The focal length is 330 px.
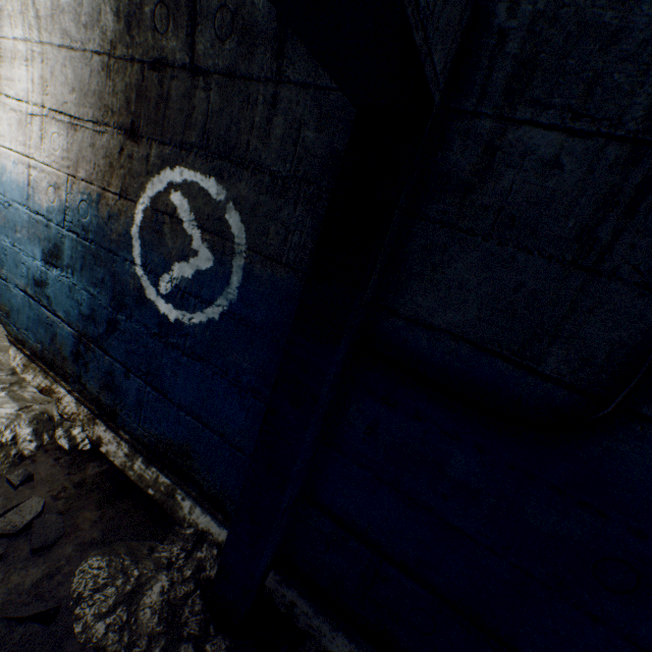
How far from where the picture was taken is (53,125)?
6.70ft

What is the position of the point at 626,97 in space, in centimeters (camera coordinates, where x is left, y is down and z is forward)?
(-78, -59, 85)

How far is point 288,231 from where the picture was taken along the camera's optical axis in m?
1.38

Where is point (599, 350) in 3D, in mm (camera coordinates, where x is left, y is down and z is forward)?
(-810, 74, 966)

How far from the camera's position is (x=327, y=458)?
145cm

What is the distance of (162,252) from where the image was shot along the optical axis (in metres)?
1.75

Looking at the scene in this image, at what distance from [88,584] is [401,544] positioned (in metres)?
1.39

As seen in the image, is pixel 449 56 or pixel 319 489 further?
pixel 319 489

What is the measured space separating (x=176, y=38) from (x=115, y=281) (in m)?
1.29

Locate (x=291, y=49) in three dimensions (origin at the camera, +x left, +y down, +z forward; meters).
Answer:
(0.13, -1.05, 1.23)

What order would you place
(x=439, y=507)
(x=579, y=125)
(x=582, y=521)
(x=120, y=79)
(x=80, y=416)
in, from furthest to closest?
(x=80, y=416) → (x=120, y=79) → (x=439, y=507) → (x=582, y=521) → (x=579, y=125)

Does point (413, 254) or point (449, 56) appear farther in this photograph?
point (413, 254)

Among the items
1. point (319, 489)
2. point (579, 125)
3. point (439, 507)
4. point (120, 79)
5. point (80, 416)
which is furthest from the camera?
point (80, 416)

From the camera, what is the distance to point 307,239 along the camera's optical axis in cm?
135

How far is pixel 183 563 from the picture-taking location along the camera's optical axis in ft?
5.29

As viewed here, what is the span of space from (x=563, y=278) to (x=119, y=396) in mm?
2408

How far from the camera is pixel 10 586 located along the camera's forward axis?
54.7 inches

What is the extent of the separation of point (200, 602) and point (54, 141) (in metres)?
2.74

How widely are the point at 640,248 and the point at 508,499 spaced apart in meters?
0.88

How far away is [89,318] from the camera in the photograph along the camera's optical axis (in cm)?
214

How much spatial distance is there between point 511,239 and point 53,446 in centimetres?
274

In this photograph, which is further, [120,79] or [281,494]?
[120,79]

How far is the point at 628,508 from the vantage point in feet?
3.23
